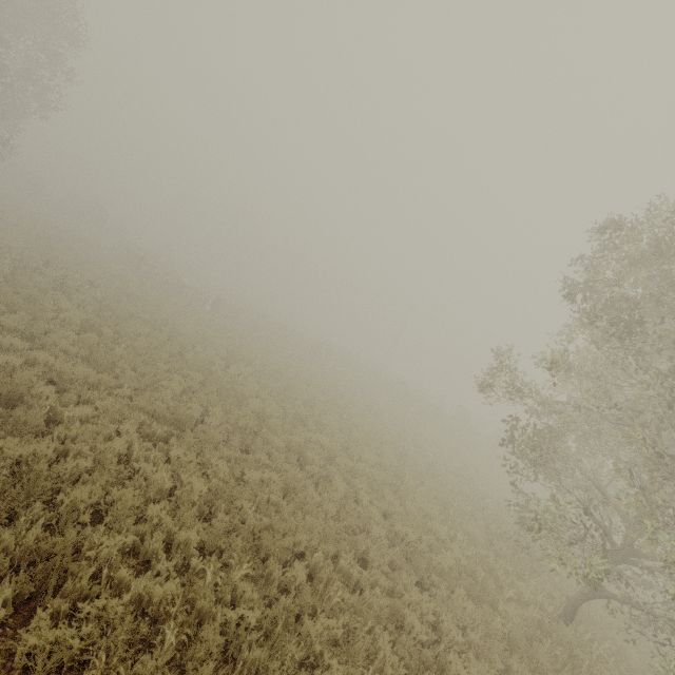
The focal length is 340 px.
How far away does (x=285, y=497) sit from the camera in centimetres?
865

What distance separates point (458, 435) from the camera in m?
29.0

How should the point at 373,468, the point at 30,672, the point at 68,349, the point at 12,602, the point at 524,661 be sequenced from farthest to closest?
the point at 373,468, the point at 68,349, the point at 524,661, the point at 12,602, the point at 30,672

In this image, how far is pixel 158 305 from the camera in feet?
68.0

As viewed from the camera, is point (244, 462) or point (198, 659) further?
point (244, 462)

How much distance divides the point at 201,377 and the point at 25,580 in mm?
9042

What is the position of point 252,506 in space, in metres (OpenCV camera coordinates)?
(-2.00, 3.98, 7.94)

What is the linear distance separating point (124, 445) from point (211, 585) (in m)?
3.70

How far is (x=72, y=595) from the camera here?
4273 mm

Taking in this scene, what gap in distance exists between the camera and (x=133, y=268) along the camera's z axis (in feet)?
101

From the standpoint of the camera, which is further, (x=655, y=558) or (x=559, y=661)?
(x=655, y=558)

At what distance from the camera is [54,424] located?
7375 millimetres

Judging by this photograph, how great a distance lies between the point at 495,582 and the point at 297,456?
6.64 meters

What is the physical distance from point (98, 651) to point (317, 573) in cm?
412

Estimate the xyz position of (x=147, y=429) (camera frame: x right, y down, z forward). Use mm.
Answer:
(-4733, 2294, 8391)

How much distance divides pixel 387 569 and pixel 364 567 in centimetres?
65

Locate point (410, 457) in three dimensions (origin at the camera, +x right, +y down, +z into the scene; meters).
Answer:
(3.57, 5.84, 16.45)

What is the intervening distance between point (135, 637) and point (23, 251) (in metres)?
21.2

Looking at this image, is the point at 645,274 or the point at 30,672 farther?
the point at 645,274

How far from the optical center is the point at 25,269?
14977 mm

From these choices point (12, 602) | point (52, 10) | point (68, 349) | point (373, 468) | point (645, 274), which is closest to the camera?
point (12, 602)

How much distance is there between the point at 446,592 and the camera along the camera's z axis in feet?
24.5

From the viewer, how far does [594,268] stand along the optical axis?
8.83m
